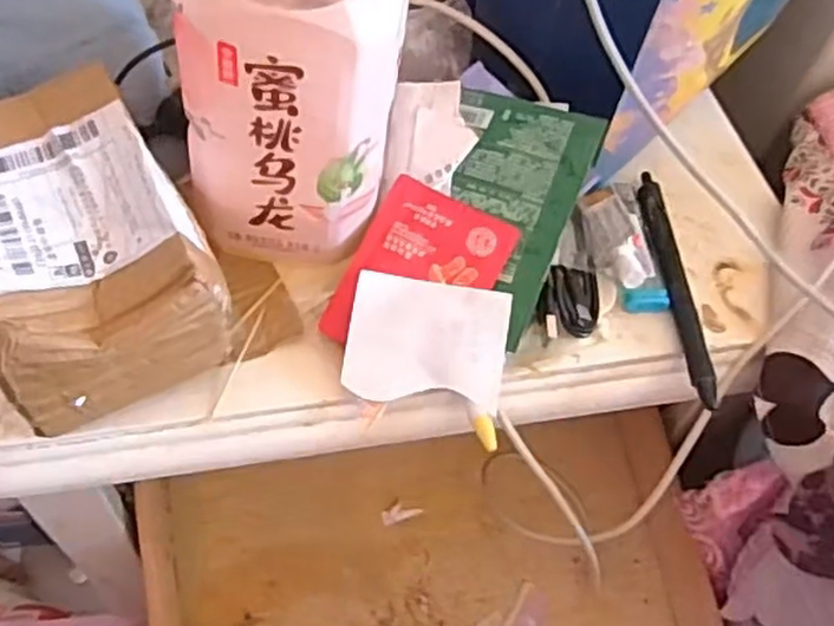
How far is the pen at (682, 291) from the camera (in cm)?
41.6
